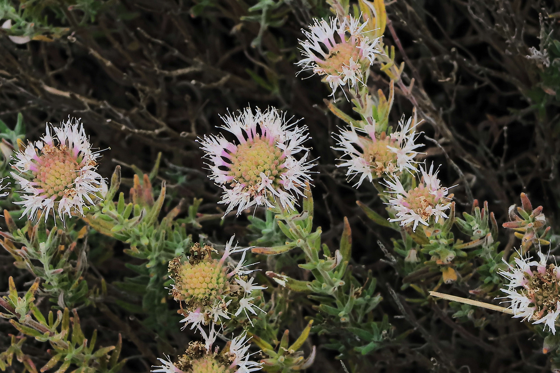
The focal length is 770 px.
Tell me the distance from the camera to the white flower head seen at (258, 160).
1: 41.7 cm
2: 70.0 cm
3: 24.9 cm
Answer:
3
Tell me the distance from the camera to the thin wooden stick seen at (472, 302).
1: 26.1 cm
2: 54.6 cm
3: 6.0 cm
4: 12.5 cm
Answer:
1
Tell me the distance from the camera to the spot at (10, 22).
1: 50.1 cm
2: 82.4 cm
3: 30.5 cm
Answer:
3
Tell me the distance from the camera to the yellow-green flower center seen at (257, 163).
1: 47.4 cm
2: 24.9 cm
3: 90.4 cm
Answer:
2
